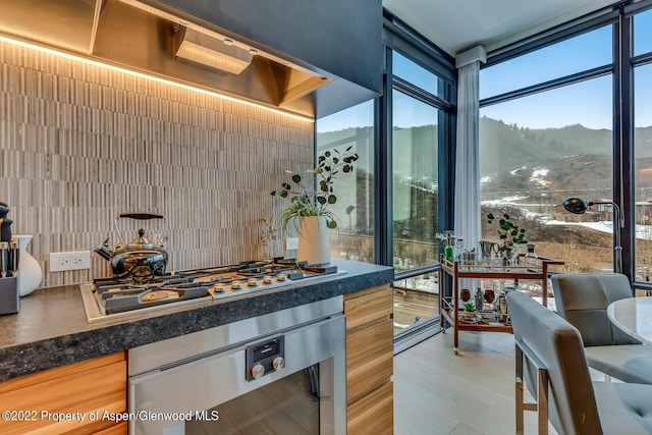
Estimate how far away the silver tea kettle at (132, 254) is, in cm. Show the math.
Edge pixels: (94, 251), (167, 251)
Actual size ~ 28.7 cm
Apparent size = 167 - 94 = 73 px
Focal length ~ 300 px
Distance from the camera = focal length * actual size / apparent size = 300 * 28.7 / 73 = 117.9 cm
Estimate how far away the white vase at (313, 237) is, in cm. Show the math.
Edge pixels: (313, 216), (313, 264)
Actual size ~ 26.3 cm
Apparent size = 264 - 216 = 48 px
Distance from the camera = focal length * actual size / apparent size = 300 * 26.3 / 48 = 164.4 cm
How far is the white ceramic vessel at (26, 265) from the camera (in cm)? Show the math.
Edge pixels: (24, 235), (30, 294)
Actual size ~ 21.0 cm
Apparent size = sqrt((30 - 24)**2 + (294 - 235)**2) = 59 px
Distance from the camera = focal length * actual size / apparent size = 300 * 21.0 / 59 = 106.8 cm
